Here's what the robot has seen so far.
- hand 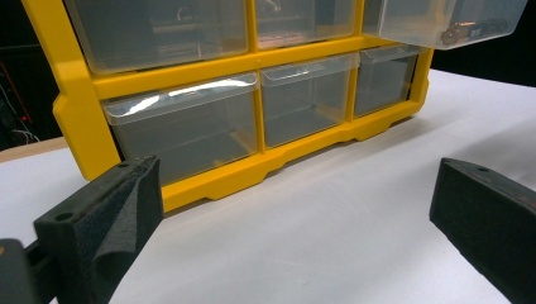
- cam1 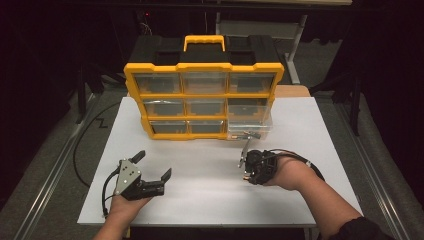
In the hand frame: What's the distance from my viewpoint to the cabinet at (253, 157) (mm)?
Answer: 269
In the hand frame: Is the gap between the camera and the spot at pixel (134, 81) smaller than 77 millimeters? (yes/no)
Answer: No
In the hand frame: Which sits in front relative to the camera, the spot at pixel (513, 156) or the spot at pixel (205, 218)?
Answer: spot at pixel (205, 218)
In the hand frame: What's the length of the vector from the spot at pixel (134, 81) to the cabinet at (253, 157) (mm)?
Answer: 126
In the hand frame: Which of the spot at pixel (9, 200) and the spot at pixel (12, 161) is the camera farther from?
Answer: spot at pixel (12, 161)
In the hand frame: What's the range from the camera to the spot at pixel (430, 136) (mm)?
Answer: 343
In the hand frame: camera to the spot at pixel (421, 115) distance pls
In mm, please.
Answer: 399
